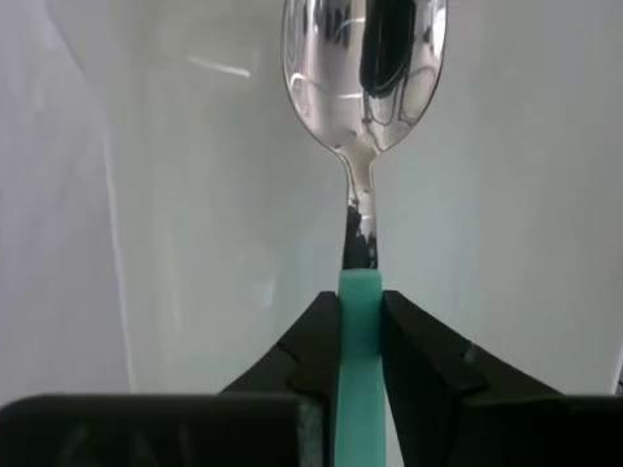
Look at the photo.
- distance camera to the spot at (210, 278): 18.1 centimetres
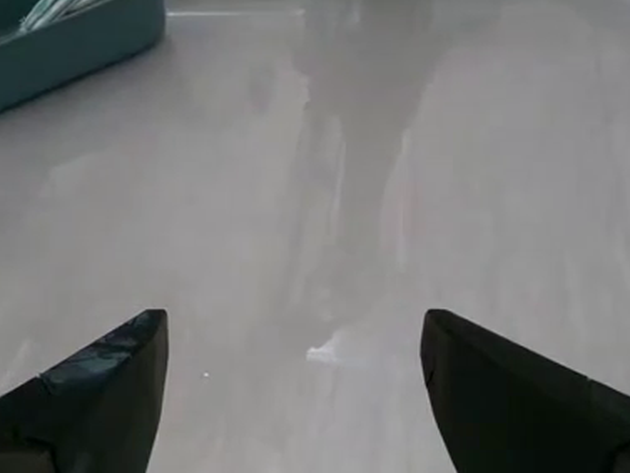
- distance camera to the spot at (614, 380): 21.1 centimetres
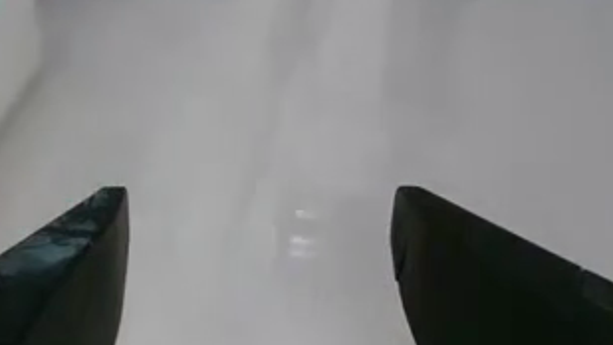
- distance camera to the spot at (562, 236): 26.3 centimetres
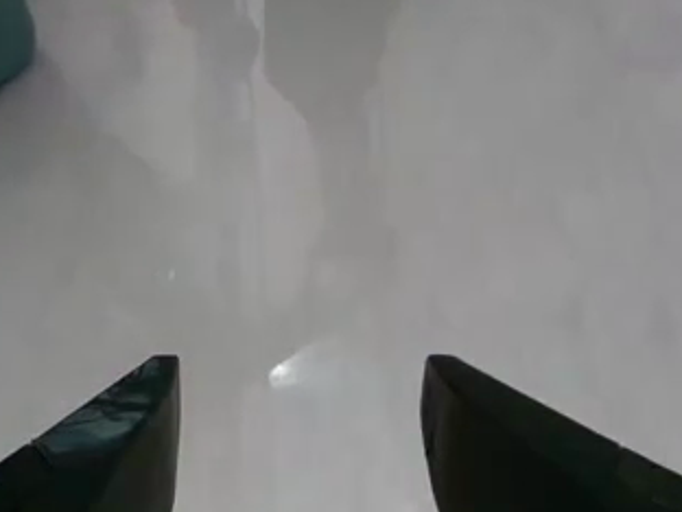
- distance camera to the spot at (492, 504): 8.6 centimetres
